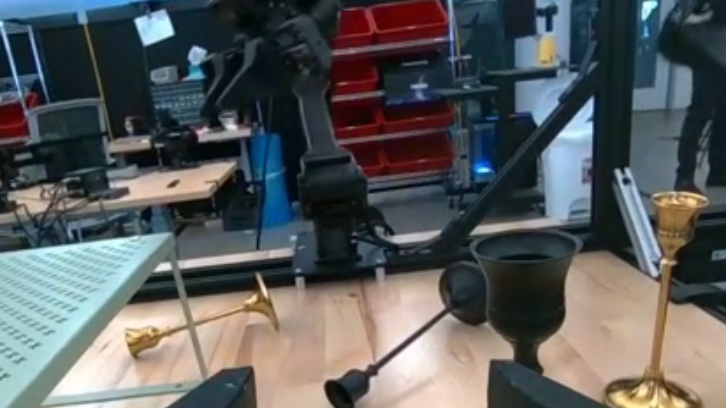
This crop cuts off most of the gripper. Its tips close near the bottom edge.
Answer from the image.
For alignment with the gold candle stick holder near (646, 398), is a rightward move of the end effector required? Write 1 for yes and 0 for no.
1
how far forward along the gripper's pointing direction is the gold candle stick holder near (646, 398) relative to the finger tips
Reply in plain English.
The forward distance from the fingertips along the tool axis to the gold candle stick holder near (646, 398) is 268 mm.
